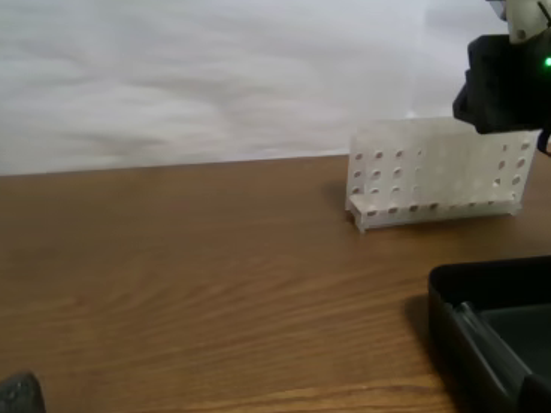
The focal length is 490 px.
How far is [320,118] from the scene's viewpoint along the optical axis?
2.066 feet

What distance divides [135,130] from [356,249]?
1.050 feet

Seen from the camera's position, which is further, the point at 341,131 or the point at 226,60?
the point at 341,131

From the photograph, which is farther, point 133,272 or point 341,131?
point 341,131

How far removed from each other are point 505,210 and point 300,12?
0.316 m

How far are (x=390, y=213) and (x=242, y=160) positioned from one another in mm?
237

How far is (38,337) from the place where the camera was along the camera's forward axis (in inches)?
13.85

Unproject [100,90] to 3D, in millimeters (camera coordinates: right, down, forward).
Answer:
(-205, -136, 572)

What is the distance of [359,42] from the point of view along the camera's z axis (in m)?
0.590

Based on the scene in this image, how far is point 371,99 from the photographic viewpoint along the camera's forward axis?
0.627 meters

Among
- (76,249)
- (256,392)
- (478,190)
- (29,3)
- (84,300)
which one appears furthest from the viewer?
(29,3)

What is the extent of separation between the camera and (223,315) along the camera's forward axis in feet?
1.225

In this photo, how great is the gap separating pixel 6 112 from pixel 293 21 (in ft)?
1.153

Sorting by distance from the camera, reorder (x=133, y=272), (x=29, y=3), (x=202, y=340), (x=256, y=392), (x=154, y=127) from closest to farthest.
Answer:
(x=256, y=392) < (x=202, y=340) < (x=133, y=272) < (x=29, y=3) < (x=154, y=127)

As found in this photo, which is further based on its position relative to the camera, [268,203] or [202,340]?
[268,203]

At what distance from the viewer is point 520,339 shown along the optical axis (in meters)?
0.347

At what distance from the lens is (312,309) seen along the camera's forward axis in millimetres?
378

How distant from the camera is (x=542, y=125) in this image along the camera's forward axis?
1.123ft

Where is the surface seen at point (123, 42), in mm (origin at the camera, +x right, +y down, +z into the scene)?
(-171, -185, 552)

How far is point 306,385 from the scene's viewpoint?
0.312 meters

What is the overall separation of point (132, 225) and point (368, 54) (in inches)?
13.66

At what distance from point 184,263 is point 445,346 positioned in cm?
23.2

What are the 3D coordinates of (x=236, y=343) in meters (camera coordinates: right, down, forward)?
(-0.028, 0.100, 0.346)
